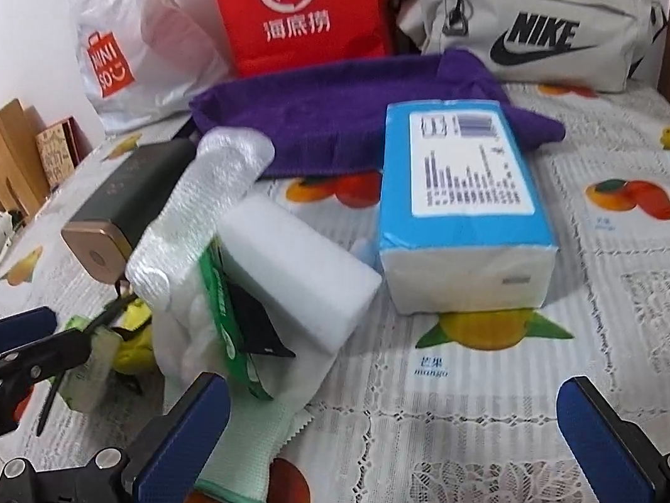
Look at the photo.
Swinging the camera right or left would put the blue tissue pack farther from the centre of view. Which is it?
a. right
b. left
b
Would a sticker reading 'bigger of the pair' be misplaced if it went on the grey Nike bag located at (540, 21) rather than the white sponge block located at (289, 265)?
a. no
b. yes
a
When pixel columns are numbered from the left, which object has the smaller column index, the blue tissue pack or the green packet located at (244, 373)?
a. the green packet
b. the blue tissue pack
a
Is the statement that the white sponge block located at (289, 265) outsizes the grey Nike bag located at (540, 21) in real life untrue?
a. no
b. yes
b
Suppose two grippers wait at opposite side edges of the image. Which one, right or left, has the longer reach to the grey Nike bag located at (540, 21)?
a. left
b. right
a
